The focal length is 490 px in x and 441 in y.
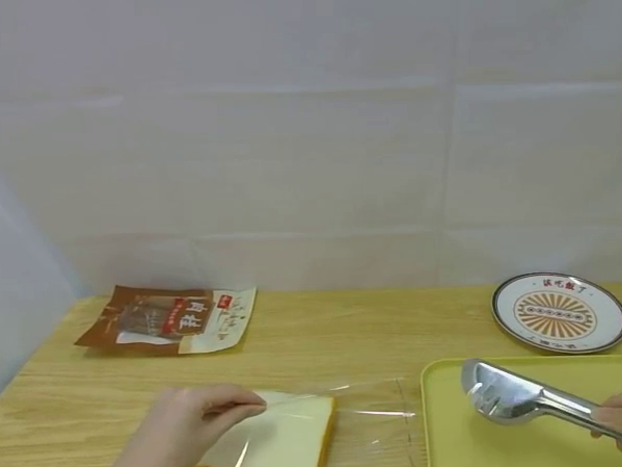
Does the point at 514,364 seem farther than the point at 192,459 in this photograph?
Yes

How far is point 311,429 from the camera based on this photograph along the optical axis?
47.2cm

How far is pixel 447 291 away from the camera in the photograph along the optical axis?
0.676 meters

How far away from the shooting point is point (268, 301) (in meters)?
0.711

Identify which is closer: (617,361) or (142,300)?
(617,361)

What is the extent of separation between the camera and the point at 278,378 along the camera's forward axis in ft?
1.868

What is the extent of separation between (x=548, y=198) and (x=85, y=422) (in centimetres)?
60.1

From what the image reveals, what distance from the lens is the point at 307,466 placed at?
439mm

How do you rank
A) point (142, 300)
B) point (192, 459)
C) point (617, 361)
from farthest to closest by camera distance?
point (142, 300)
point (617, 361)
point (192, 459)

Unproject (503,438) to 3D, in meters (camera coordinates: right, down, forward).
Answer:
(0.193, 0.229, 0.457)

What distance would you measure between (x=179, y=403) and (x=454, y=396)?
0.286m

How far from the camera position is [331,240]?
2.158ft

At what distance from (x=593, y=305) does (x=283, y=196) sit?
446 millimetres

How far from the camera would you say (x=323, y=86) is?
532 millimetres

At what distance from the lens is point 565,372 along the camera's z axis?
0.506 meters

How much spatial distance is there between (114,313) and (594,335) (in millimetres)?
626

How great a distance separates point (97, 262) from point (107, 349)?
0.140 m

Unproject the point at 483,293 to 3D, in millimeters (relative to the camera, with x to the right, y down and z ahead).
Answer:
(241, 93, 659)

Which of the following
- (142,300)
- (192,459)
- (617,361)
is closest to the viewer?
(192,459)

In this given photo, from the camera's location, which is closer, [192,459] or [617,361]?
[192,459]

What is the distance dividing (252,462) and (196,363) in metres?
0.195

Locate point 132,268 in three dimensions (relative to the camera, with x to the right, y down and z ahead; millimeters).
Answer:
(-240, 57, 731)

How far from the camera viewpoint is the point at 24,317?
2.170 ft
